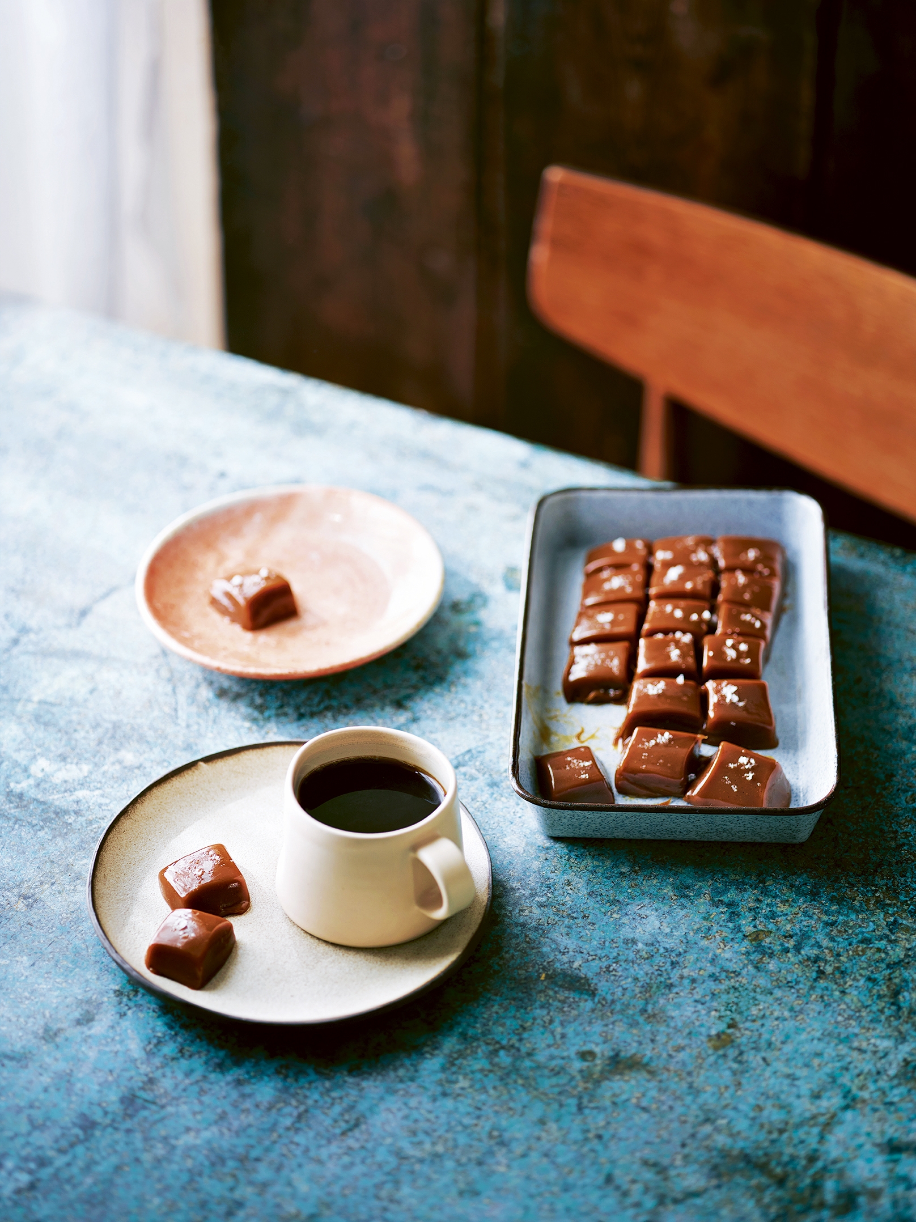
**How long does the pink ceramic plate at (322, 569) measure from end to end?**
About 6.8 in.

**From this photo, how wide is the speckled round plate at (264, 929)?**
About 6.2 in.

**Give me the direct distance from the pink ceramic plate at (322, 569) to the rectangular tray at (600, 722).**
About 8.3 in.

**Measure the width of the white ceramic mug from the image.**
About 3.6 in.

**How broad is the rectangular tray?**
About 6.8 in.

**Estimate how far from the lens the pink ceramic plate at (322, 569) is.**
About 39.3 in.

